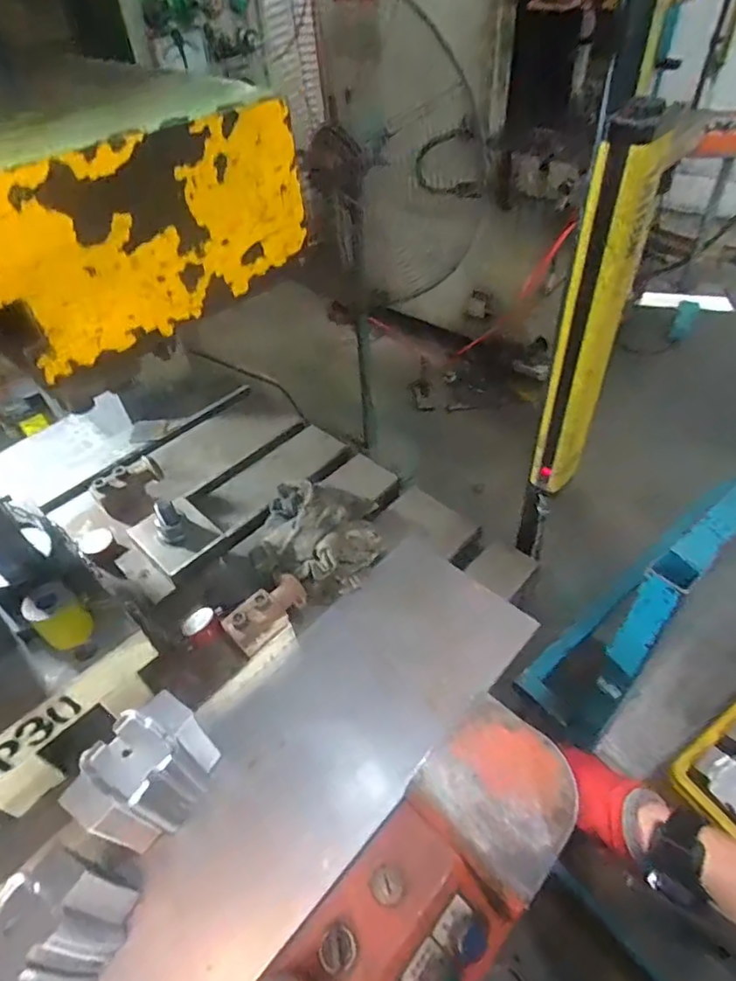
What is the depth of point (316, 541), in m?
0.669
